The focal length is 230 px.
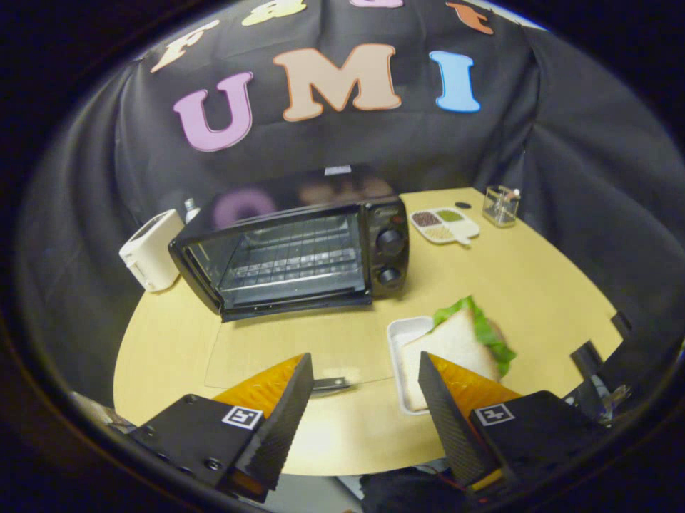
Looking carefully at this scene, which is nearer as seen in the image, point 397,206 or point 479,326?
point 479,326

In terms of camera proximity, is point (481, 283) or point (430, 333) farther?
point (481, 283)

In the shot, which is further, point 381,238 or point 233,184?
point 233,184

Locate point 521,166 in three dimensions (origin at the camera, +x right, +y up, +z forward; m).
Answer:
(0.752, 0.468, 0.719)

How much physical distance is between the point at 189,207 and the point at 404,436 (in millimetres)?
650

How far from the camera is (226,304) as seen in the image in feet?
1.22

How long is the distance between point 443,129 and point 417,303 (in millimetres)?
650

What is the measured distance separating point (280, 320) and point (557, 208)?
1.09 meters

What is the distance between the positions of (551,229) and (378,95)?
3.048 ft

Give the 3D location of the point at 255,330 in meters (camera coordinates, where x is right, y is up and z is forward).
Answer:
(-0.155, -0.143, 0.368)

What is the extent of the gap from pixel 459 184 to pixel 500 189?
25.1 centimetres

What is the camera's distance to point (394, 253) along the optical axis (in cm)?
31.6

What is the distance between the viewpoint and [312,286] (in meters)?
0.39

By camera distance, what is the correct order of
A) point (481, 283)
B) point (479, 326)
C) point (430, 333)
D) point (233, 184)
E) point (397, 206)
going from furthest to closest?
point (233, 184)
point (481, 283)
point (397, 206)
point (430, 333)
point (479, 326)

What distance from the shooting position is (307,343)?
334mm

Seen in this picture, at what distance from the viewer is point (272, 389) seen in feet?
0.31

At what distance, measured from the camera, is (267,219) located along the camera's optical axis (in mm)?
270

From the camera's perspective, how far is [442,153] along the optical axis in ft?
2.18

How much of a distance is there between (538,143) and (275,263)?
107.6cm

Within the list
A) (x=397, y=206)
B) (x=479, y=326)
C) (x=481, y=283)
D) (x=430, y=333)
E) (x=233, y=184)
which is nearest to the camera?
(x=479, y=326)

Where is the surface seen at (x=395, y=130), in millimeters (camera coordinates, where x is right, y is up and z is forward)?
(151, 456, 615)

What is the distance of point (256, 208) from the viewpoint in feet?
1.00

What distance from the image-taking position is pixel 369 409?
225 mm
